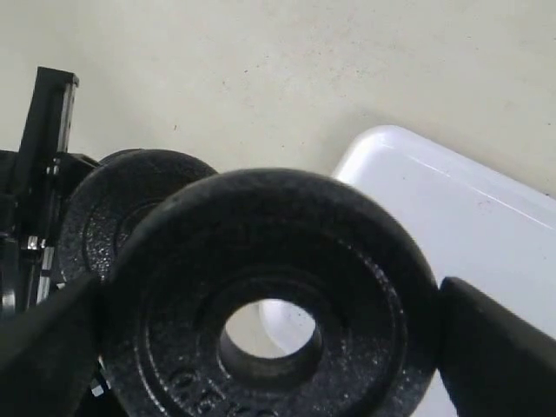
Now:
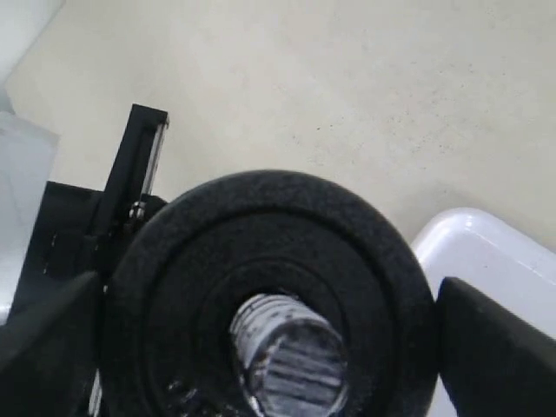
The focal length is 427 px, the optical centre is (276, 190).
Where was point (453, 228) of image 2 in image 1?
[374, 146]
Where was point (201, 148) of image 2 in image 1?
[136, 107]
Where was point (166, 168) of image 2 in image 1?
[103, 131]
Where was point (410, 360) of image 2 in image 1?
moved
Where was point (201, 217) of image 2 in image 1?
moved
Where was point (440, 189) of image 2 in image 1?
[361, 113]
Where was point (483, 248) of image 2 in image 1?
[401, 161]
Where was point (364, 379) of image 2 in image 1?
moved
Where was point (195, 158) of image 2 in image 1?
[130, 118]
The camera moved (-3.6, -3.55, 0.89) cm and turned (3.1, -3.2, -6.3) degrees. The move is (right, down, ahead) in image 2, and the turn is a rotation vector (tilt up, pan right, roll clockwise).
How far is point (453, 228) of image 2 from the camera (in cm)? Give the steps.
Match in image 1: (374, 146)
Lens distortion: small
Corrected for the turn = (374, 146) rotated by (-3.1, 3.2, 6.3) degrees = (402, 181)
Shift in x = 402 − 453 = -51 px
Pixels from centre = 402 − 276 = 126 px
Depth = (focal length × move right − pixels from centre × move ahead) ÷ shift = (427 × (-3.6) − 126 × 0.89) ÷ (-51) = (-1537.2 − 112.14) ÷ (-51) = -1649.34 ÷ (-51) = 32.3 cm
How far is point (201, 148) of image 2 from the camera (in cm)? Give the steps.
Match in image 1: (136, 107)
Lens distortion: small
Corrected for the turn = (136, 107) rotated by (-3.1, 3.2, 6.3) degrees = (172, 119)
Shift in x = 172 − 201 = -29 px
Pixels from centre = 172 − 276 = -104 px
Depth = (focal length × move right − pixels from centre × move ahead) ÷ shift = (427 × (-3.6) − (-104) × 0.89) ÷ (-29) = (-1537.2 − (-92.56)) ÷ (-29) = -1444.64 ÷ (-29) = 49.8 cm
